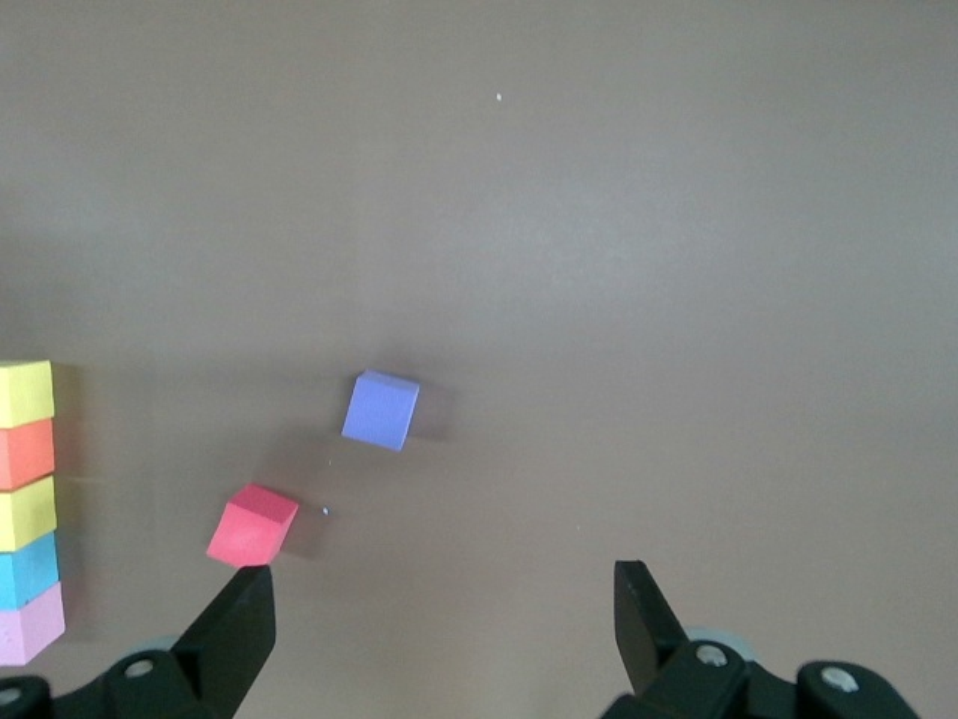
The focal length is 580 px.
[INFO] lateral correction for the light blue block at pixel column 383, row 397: left
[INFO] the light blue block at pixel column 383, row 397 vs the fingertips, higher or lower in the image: higher
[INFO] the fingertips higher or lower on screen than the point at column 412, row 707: higher
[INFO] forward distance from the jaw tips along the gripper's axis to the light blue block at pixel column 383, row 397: 40.6 cm
